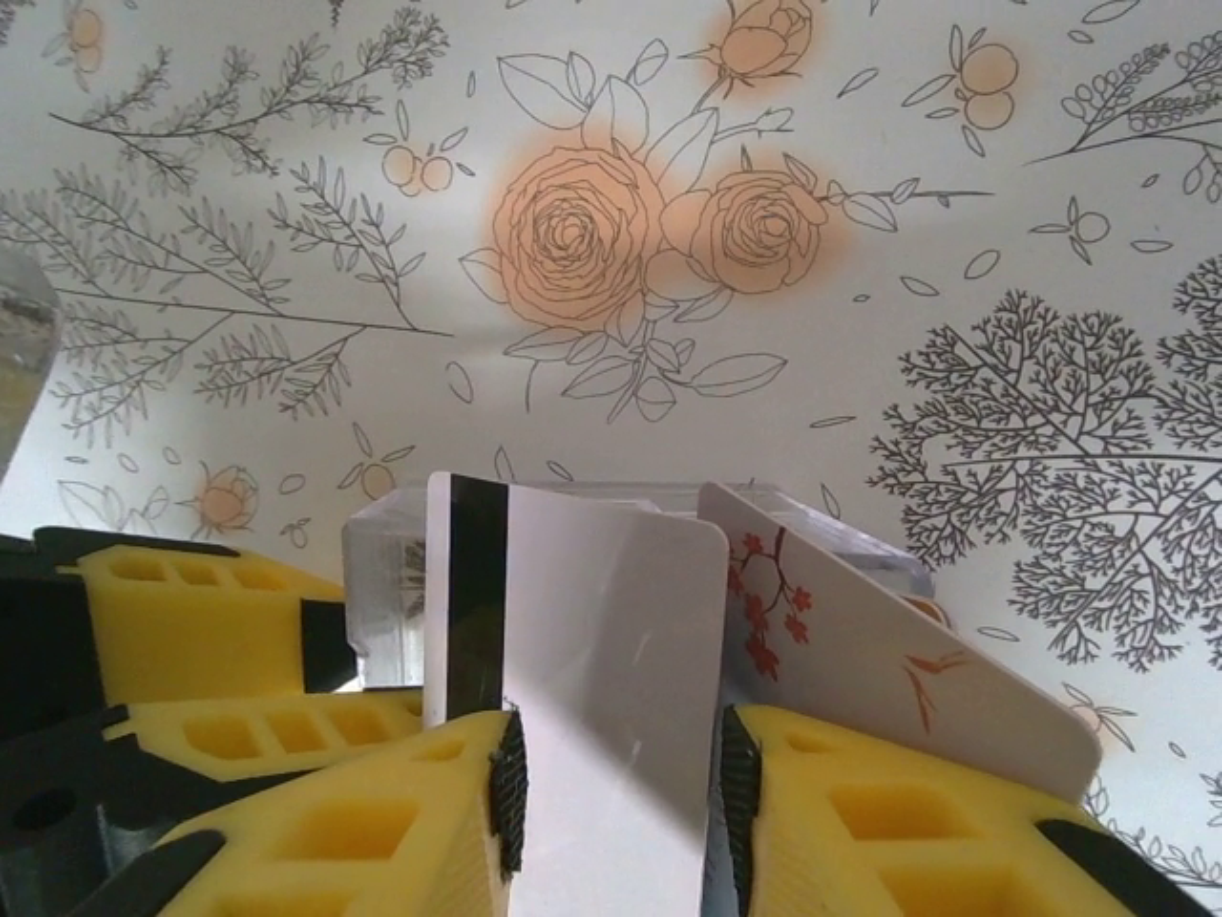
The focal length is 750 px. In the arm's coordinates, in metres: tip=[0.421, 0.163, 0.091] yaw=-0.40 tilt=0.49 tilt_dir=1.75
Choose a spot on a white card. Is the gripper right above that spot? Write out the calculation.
White card: pixel (592, 614)
Where the gripper would land: (631, 733)
Error right in the image ≈ -0.006 m
Error up in the image ≈ 0.015 m
Image right, in the arm's axes = (cos(yaw), sin(yaw)) = (cos(-0.40), sin(-0.40)) = (0.921, -0.389)
Image up, in the arm's axes = (-sin(yaw), cos(yaw)) = (0.389, 0.921)
Move = error right · image right + error up · image up = -0.006 · (0.921, -0.389) + 0.015 · (0.389, 0.921) = (0.000, 0.016) m
Goal = tip + move = (0.421, 0.163) + (0.000, 0.016) = (0.421, 0.179) m
Length of the move = √(0.000² + 0.016²) = 0.016 m
Lined up (within 0.02 m)? 0.016 < 0.02, so yes
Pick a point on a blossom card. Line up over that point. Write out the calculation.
Blossom card: pixel (841, 648)
Where the gripper would land: (631, 733)
Error right in the image ≈ 0.025 m
Error up in the image ≈ 0.012 m
Image right, in the arm's axes = (cos(yaw), sin(yaw)) = (cos(-0.40), sin(-0.40)) = (0.921, -0.389)
Image up, in the arm's axes = (-sin(yaw), cos(yaw)) = (0.389, 0.921)
Move = error right · image right + error up · image up = 0.025 · (0.921, -0.389) + 0.012 · (0.389, 0.921) = (0.028, 0.001) m
Goal = tip + move = (0.421, 0.163) + (0.028, 0.001) = (0.449, 0.164) m
Length of the move = √(0.028² + 0.001²) = 0.028 m
Lined up already (within 0.02 m)? 0.028 ≥ 0.02, so no
